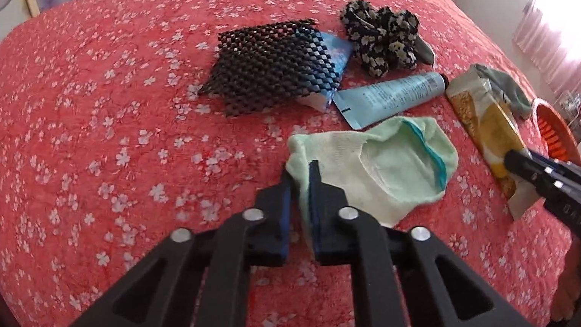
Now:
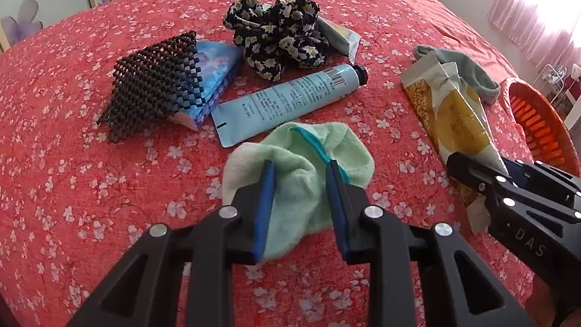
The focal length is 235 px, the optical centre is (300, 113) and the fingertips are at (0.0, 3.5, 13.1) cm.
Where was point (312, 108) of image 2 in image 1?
[415, 104]
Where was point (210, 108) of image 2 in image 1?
[333, 94]
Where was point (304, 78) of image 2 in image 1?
[408, 79]
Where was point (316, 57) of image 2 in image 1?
[414, 62]
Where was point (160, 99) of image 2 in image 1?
[295, 78]
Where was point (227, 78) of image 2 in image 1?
[344, 69]
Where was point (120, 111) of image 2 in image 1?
[238, 84]
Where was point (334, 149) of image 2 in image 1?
[429, 140]
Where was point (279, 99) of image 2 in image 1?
[394, 93]
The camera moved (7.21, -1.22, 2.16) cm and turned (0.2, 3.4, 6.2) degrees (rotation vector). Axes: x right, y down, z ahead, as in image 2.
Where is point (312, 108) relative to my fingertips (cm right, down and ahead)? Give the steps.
Match in image 1: (415, 104)
Lens distortion: too large to triangulate
Depth by eye ≈ 15.7 cm
Right of the camera = (x - centre x) * depth / focal length = (312 - 300) * 15.7 / 235 = 0.8 cm
Down from the camera = (y - centre y) * depth / focal length = (108 - 113) * 15.7 / 235 = -0.3 cm
From the fingertips = (right, down, depth) - fingertips = (0.8, -0.3, 15.7) - (0.0, 3.5, 13.1) = (0.8, -3.8, 2.6) cm
Between the fingers? no
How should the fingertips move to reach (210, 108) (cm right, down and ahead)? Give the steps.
Match in image 1: (333, 94)
Lens distortion: small
Without the rotation = (333, 94) rotated by (-0.2, -3.4, -6.2) degrees = (317, 92)
Parallax in x = 317 - 210 = 107 px
Pixels from centre = 317 - 300 = 17 px
Depth = (focal length * move right - pixels from centre * move ahead) / parallax = (235 * 7.21 - 17 * 2.16) / 107 = (1694.35 - 36.72) / 107 = 1657.63 / 107 = 15.5 cm
Right of the camera ≈ -6.3 cm
Down from the camera ≈ -0.3 cm
From the fingertips = (right, down, depth) - fingertips = (-6.3, -0.3, 15.5) - (0.0, 3.5, 13.1) = (-6.3, -3.8, 2.4) cm
Between the fingers? no
